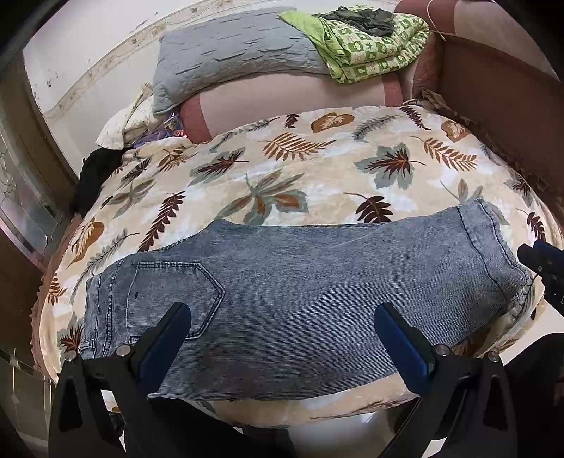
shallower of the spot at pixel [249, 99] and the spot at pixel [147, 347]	spot at pixel [147, 347]
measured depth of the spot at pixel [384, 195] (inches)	12.5
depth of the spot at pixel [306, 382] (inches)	6.8
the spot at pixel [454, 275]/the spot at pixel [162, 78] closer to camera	spot at pixel [454, 275]
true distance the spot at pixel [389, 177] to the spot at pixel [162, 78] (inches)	29.5
